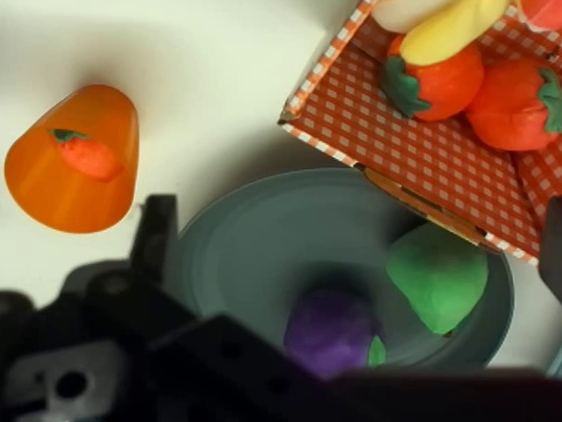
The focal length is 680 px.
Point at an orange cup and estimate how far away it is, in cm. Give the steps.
Position in the image: (65, 202)
Endpoints: (32, 217), (136, 112)
Apparent size = sqrt((136 - 32)**2 + (217 - 112)**2) = 148 px
Physical size ~ 9.2 cm
Distance = focal length * physical size / apparent size = 680 * 9.2 / 148 = 42.3 cm
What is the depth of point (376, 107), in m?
0.38
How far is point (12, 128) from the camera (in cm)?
47.8
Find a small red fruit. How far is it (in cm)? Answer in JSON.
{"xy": [89, 158], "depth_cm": 42.3}
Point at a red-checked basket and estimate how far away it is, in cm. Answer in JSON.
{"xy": [417, 167], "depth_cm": 36.5}
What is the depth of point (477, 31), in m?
0.34
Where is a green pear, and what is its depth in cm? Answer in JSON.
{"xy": [440, 276], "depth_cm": 42.9}
